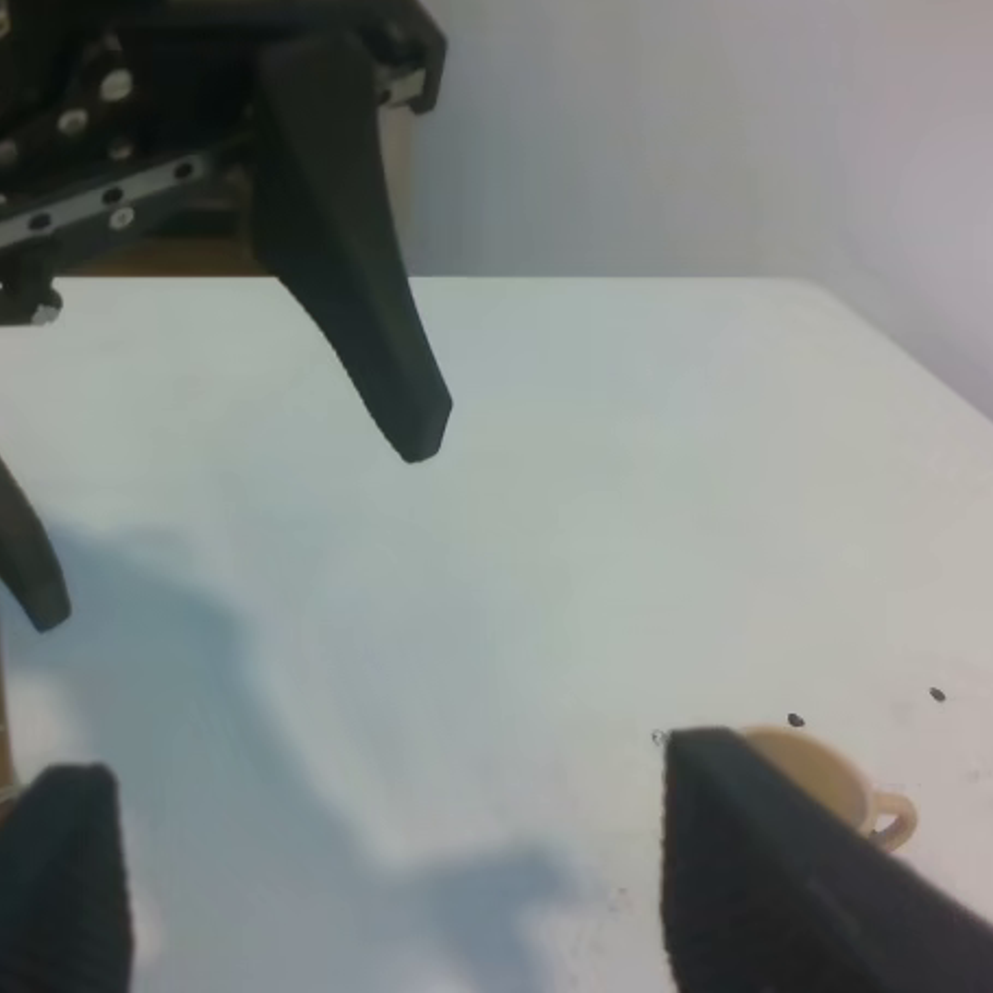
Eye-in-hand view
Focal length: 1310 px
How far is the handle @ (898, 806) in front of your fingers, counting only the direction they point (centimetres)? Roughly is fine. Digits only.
29
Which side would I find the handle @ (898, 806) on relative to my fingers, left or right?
right
